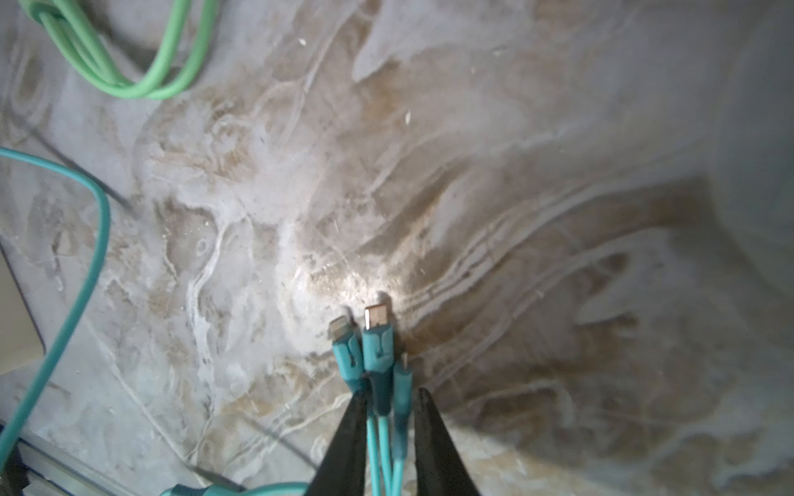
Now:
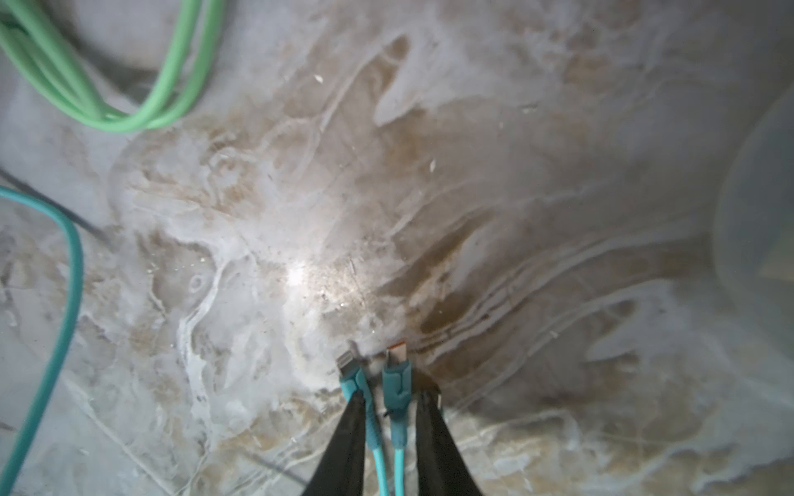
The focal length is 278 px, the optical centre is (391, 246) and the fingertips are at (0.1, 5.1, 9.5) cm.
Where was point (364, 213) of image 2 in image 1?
[346, 170]
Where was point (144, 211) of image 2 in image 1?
[160, 180]
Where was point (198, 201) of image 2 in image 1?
[203, 167]
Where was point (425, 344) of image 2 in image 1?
[407, 306]
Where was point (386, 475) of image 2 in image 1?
[375, 448]
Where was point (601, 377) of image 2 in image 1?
[596, 343]
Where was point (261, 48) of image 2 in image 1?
[253, 18]
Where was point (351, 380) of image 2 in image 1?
[343, 344]
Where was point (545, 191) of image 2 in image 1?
[521, 136]
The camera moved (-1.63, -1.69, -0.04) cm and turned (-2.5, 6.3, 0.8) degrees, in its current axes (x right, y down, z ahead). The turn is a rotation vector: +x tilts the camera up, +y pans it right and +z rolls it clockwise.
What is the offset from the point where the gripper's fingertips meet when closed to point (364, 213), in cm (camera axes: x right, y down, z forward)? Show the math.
In image 1: (346, 170)
Lens distortion: small
With the camera's turn undone = (346, 170) rotated by (2.5, -6.3, -0.8) degrees = (312, 156)
Shift in y = 156 − 213 = -57 px
Pixels from centre = 156 − 246 = -90 px
Depth = (focal length × move down − pixels from centre × move ahead) / shift = (278 × (-1.69) − (-90) × (-0.04)) / (-57) = (-469.82 − 3.6) / (-57) = -473.42 / (-57) = 8.3 cm
Right of the camera = (x − centre x) × depth / focal length = (364 − 391) × 8.3 / 278 = -0.8 cm
Down from the camera = (y − centre y) × depth / focal length = (213 − 246) × 8.3 / 278 = -1.0 cm
From the fingertips = (right, down, depth) − fingertips = (-0.8, -1.0, 8.3) − (0.1, 5.1, 9.5) = (-0.9, -6.1, -1.2) cm
If I closed now, would that point be between the fingertips? no
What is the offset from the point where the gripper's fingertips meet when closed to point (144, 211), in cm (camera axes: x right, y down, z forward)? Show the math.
In image 1: (160, 180)
Lens distortion: small
With the camera's turn undone = (160, 180) rotated by (2.5, -6.3, -0.8) degrees = (98, 163)
Shift in y = 163 − 211 = -48 px
Pixels from centre = 163 − 246 = -83 px
Depth = (focal length × move down − pixels from centre × move ahead) / shift = (278 × (-1.69) − (-83) × (-0.04)) / (-48) = (-469.82 − 3.32) / (-48) = -473.14 / (-48) = 9.9 cm
Right of the camera ≈ -8.7 cm
Down from the camera ≈ -1.1 cm
From the fingertips = (right, down, depth) − fingertips = (-8.7, -1.1, 9.9) − (0.1, 5.1, 9.5) = (-8.8, -6.2, 0.4) cm
If I closed now, would that point be between the fingertips? no
